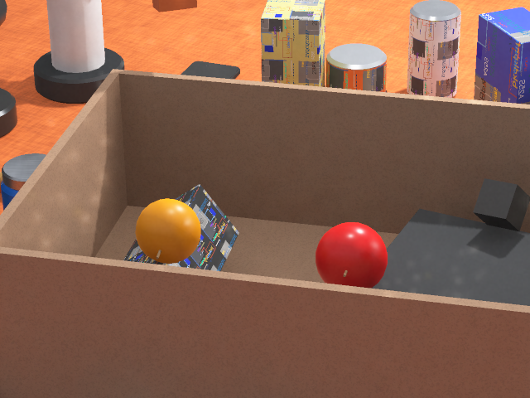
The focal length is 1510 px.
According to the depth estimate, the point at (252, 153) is one hundred sixty-eight centimetres from the camera.
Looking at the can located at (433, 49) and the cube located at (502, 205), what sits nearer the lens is the cube.
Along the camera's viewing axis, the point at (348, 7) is two hundred twenty-eight centimetres out.
